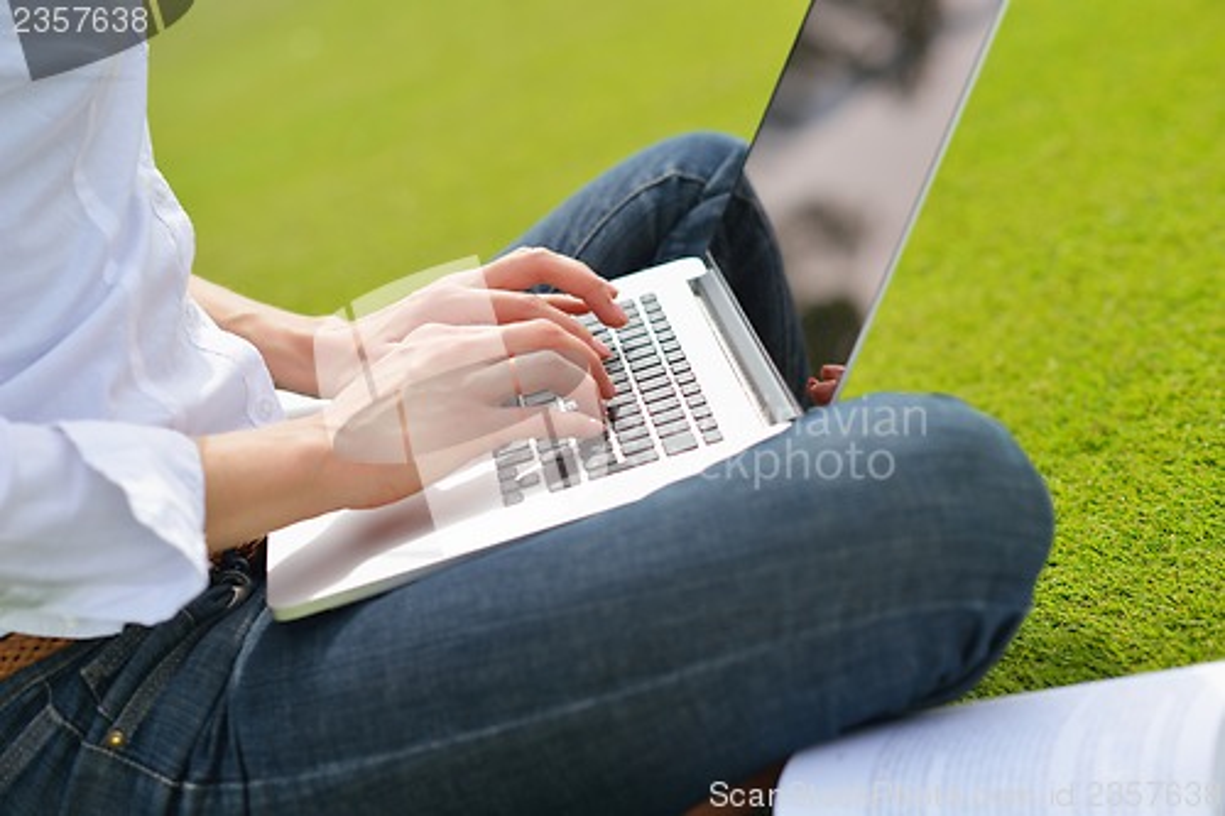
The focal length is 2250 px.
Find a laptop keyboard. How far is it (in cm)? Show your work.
Location: (633, 415)
Opposite edges: (505, 503), (684, 356)
Span in the image = √((684 − 505)² + (503 − 356)²) = 232 px
Actual span ≈ 11.0 cm
Distance = focal length × actual span ÷ span in the image = 2250 × 11.0 ÷ 232 = 106.7 cm
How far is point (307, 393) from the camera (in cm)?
118.5
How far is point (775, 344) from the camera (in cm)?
114.7
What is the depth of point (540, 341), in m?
1.03
